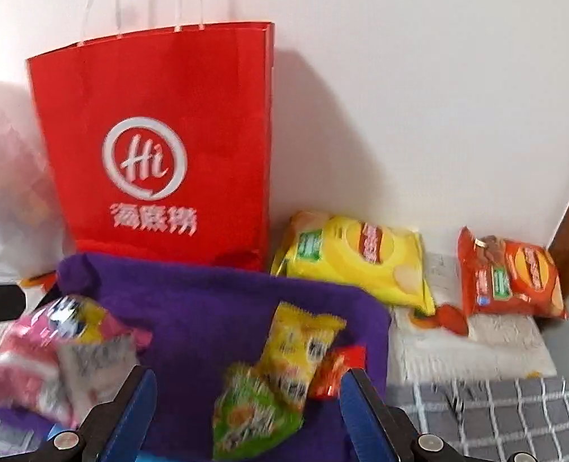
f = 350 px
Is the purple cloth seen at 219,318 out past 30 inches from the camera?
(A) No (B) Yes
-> A
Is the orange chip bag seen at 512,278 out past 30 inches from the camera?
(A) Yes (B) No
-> B
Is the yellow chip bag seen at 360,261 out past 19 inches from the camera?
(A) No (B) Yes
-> A
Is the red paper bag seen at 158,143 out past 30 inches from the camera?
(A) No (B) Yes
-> A
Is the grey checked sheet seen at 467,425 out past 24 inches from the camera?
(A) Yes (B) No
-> B
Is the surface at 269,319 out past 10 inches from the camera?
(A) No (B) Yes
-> B
